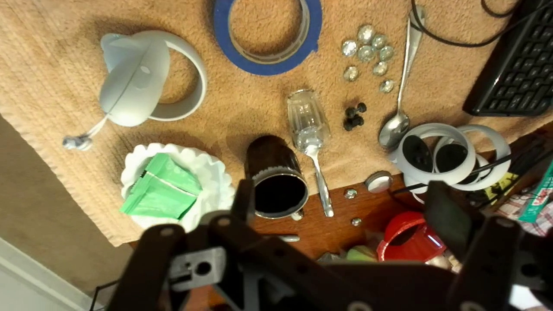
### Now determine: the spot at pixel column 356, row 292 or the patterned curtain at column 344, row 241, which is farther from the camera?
not in frame

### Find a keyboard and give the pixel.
column 514, row 64

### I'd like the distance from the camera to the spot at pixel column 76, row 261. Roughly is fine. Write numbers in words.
one hundred sixty-four centimetres

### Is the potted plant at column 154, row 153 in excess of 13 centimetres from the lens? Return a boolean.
not visible

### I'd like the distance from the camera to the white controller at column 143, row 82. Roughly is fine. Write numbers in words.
twenty-six centimetres

